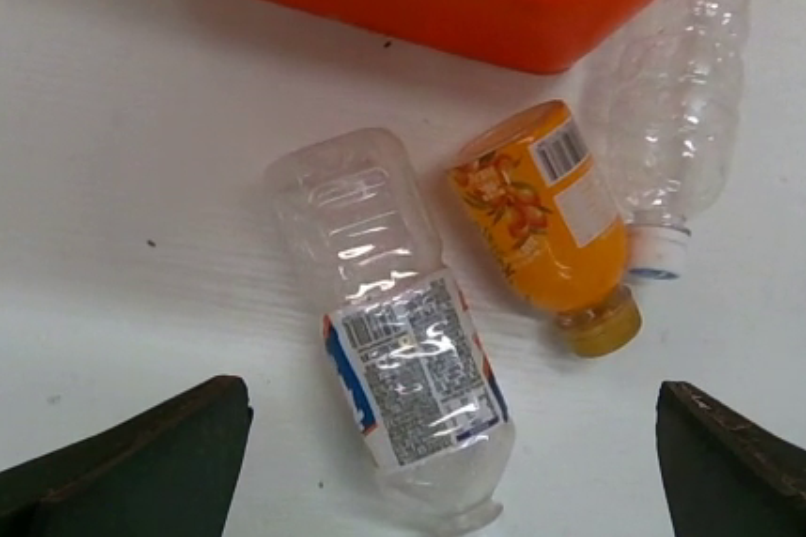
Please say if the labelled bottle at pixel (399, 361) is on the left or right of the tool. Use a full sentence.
The labelled bottle at pixel (399, 361) is positioned to the gripper's left.

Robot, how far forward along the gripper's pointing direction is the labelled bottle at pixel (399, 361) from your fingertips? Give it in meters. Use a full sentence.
The fingertips would come level with the labelled bottle at pixel (399, 361) after a forward move of 0.10 meters.

